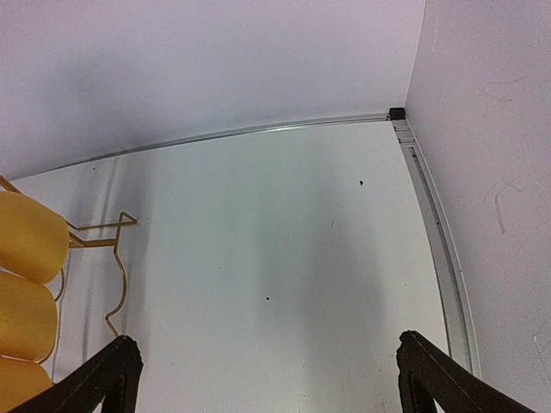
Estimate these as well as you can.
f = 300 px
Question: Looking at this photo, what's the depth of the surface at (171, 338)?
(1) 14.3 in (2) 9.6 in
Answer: 1

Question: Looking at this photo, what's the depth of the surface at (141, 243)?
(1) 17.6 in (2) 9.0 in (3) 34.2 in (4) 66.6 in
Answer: 1

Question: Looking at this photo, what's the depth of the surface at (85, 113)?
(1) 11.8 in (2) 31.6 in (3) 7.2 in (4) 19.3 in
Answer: 4

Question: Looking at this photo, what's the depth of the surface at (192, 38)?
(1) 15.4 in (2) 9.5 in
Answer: 1

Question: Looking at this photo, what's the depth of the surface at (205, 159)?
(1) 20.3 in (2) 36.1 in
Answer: 1

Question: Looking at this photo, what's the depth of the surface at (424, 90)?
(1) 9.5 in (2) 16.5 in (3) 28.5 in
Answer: 2

